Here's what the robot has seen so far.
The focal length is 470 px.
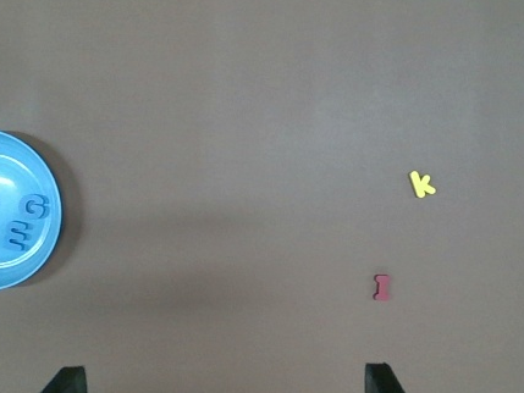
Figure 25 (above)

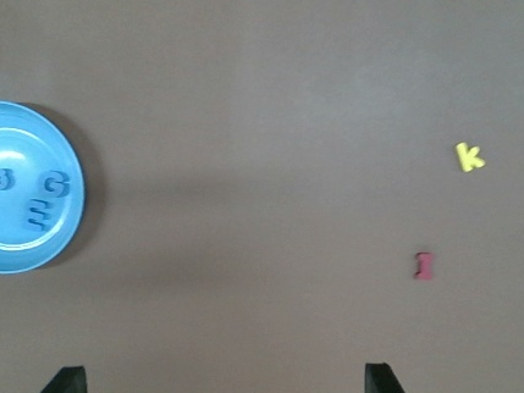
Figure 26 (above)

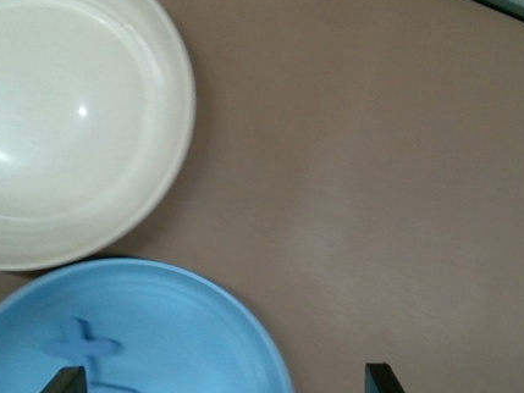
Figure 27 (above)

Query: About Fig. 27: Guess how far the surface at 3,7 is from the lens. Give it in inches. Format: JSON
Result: {"answer_in": 11.8}
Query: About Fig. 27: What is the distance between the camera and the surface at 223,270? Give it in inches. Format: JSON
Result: {"answer_in": 12.0}
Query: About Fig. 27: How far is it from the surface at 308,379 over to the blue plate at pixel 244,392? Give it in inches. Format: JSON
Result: {"answer_in": 1.7}
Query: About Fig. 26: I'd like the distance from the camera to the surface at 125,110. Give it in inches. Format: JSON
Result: {"answer_in": 21.4}
